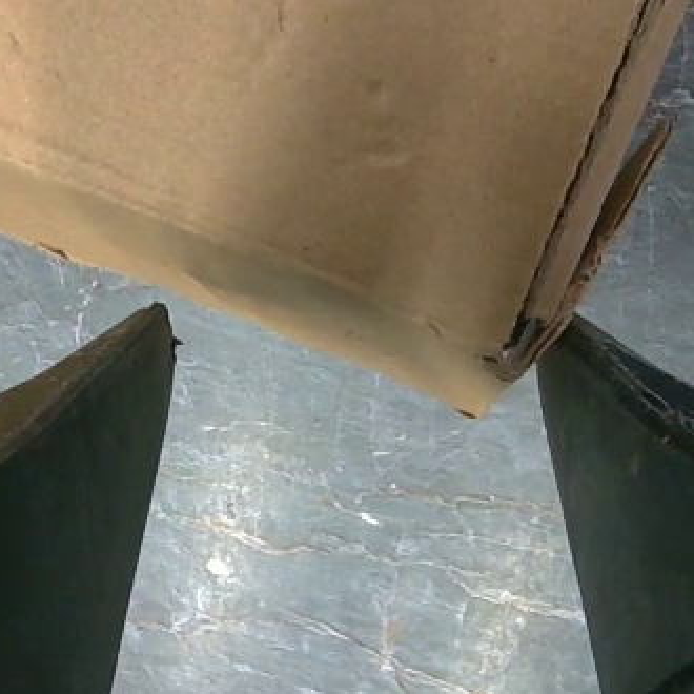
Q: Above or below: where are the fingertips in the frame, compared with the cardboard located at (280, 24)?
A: below
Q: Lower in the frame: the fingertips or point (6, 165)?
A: the fingertips
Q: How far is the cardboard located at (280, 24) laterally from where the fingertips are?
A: 0.4 in left
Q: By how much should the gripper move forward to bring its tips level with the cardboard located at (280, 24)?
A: 0.4 in
